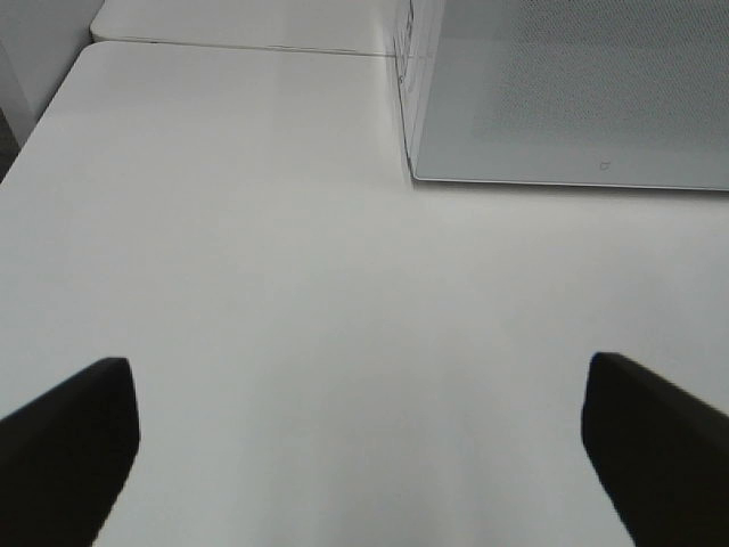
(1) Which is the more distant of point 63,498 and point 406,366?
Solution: point 406,366
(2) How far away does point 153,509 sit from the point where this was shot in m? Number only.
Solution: 0.321
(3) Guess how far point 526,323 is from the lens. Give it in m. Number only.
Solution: 0.428
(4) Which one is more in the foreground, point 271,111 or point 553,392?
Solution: point 553,392
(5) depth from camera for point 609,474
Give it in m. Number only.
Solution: 0.112
